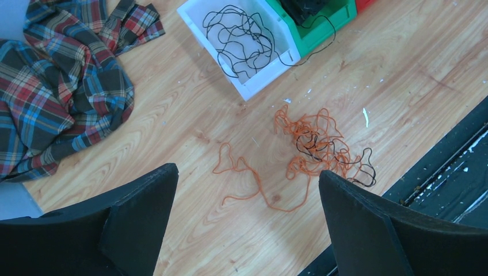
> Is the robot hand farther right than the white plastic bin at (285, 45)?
no
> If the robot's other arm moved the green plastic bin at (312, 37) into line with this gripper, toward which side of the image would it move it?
left
